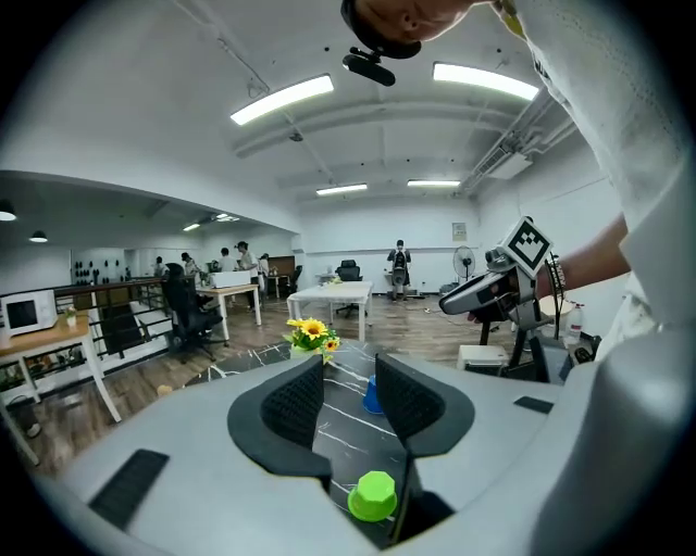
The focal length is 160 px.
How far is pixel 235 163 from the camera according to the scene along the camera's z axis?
260.8 centimetres

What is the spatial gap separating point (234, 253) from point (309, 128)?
4883 mm

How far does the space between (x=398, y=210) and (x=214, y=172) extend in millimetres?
4755

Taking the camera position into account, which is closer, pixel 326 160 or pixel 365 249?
pixel 326 160

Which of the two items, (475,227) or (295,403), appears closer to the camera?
(295,403)

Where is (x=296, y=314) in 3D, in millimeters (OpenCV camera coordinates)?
(-580, 433, 1775)

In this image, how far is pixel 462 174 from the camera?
133.61 inches

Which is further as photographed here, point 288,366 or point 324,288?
point 324,288

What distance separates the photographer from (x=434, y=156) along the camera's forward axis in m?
3.170

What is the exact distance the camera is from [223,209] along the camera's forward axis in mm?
2569

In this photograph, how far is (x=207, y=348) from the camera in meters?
1.768

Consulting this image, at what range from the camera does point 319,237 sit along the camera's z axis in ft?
17.548

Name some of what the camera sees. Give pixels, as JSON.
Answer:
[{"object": "green cup", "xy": [374, 496]}]

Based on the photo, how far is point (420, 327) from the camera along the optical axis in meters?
2.663

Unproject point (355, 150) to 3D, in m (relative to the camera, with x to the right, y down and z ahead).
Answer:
(0.157, -2.802, 3.123)

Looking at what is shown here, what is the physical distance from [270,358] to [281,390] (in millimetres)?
646

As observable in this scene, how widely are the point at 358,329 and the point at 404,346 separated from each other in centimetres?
87.3

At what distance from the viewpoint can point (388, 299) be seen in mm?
4863
